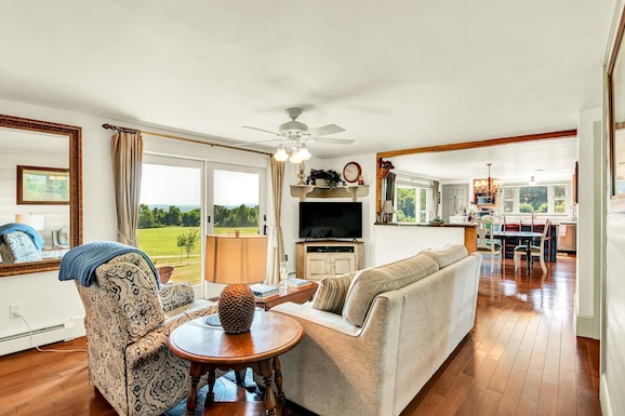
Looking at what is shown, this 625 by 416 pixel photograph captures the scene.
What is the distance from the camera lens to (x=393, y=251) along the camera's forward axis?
5.59 metres

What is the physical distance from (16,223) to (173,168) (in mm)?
1717

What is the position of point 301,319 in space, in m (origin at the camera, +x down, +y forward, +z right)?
(0.68, 2.06, -0.07)

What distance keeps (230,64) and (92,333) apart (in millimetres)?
2011

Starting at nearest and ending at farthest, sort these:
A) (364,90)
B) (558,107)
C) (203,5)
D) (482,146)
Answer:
(203,5), (364,90), (558,107), (482,146)

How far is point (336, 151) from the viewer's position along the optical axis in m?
5.84

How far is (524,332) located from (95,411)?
3.79 meters

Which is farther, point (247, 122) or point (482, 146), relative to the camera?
point (482, 146)

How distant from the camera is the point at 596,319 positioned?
3.35m

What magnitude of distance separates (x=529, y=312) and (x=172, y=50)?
4.58 meters

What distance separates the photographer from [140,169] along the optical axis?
377 centimetres

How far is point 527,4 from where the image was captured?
168 centimetres

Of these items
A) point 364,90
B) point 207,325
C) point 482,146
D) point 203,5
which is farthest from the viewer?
point 482,146

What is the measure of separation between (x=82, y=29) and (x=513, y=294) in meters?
5.65

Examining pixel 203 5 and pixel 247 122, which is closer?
pixel 203 5

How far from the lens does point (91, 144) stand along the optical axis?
3505mm

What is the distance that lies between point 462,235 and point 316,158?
2.88 m

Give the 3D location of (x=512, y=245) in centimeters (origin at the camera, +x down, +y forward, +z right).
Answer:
(90, 822, 473)

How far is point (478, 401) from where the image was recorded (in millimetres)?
2276

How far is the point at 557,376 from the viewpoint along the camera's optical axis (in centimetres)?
262

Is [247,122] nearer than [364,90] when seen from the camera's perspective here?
No

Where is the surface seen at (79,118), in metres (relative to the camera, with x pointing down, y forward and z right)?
(-0.92, 3.41, -2.39)

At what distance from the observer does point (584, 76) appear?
2.58 metres
